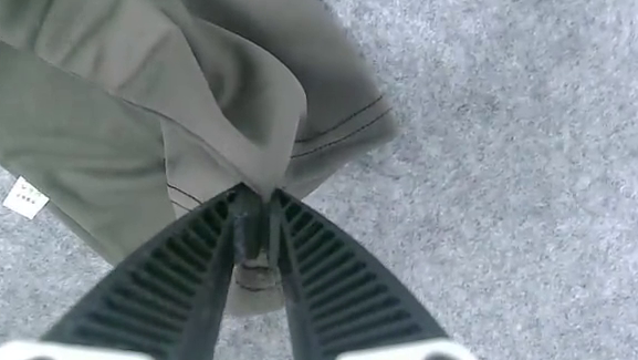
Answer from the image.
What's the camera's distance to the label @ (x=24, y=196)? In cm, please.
22.6 centimeters.

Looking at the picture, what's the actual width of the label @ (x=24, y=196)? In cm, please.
1.6 centimeters.

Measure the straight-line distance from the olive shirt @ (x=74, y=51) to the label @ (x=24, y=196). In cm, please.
8.0 centimeters.

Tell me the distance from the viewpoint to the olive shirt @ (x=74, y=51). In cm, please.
19.1 centimeters.

